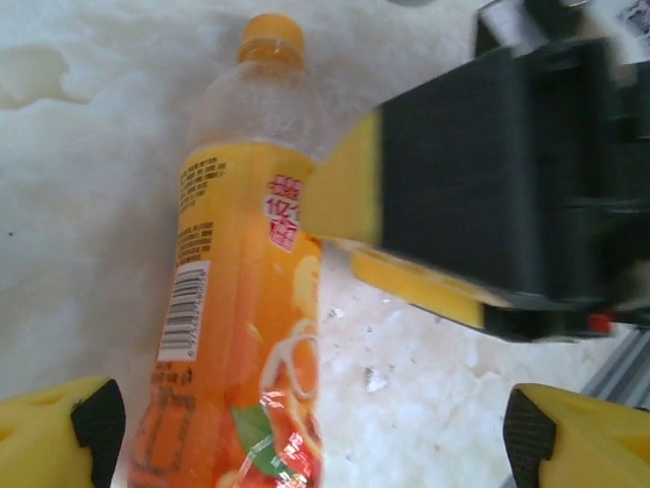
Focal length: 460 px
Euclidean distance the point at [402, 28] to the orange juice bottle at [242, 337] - 30 cm
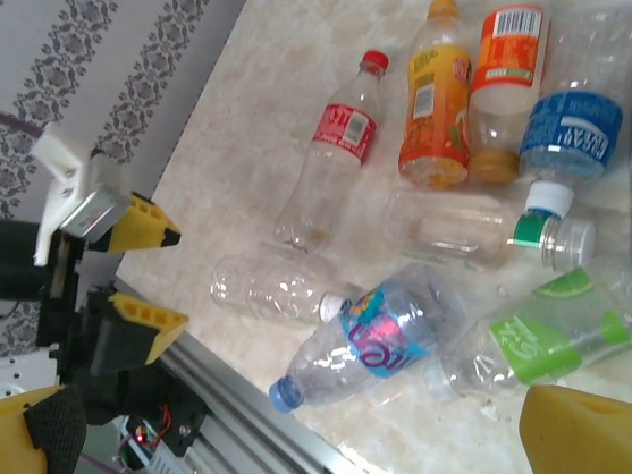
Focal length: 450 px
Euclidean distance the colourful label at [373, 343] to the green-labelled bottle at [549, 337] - 12 cm
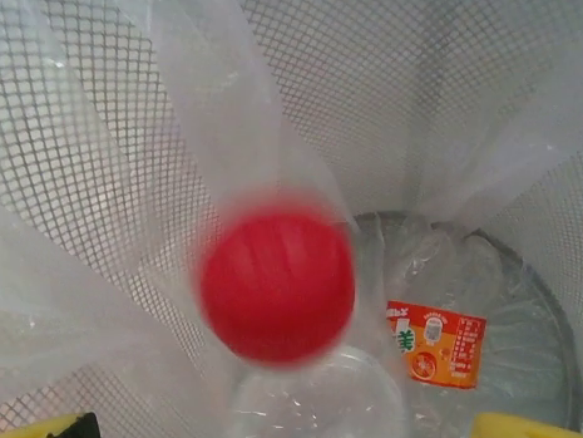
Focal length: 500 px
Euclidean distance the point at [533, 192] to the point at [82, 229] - 19 cm
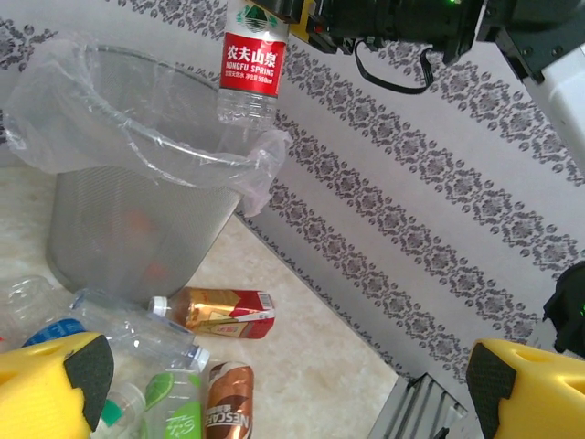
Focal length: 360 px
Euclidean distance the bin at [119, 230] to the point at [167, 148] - 13 cm
